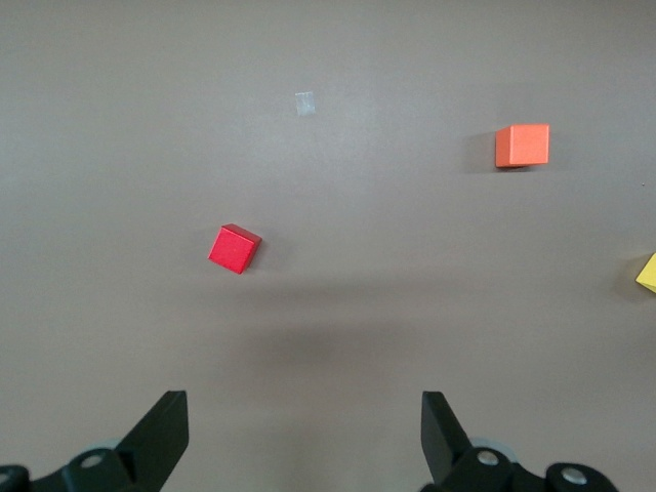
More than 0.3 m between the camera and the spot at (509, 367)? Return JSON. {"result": true}
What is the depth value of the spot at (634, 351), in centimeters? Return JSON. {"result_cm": 59.2}
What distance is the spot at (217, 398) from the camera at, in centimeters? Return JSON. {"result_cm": 60.3}
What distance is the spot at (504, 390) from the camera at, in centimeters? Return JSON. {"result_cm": 60.1}
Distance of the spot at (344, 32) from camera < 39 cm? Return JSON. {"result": false}
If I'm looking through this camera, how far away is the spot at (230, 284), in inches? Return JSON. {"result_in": 22.8}
